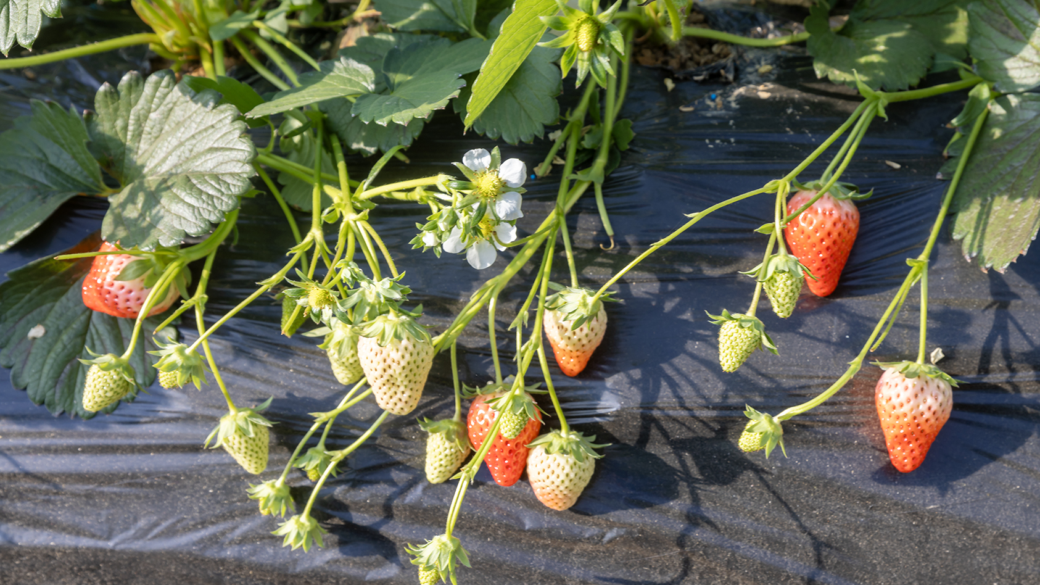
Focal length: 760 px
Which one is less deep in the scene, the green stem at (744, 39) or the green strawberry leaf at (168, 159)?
The green strawberry leaf sits closer.
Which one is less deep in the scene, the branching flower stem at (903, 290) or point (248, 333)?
The branching flower stem at (903, 290) sits closer.
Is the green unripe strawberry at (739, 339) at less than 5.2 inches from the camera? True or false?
false
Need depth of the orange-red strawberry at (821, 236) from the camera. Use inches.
About 11 inches from the camera.
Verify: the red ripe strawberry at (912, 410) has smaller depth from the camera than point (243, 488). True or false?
true
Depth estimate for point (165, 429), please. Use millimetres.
Maybe 337 millimetres.
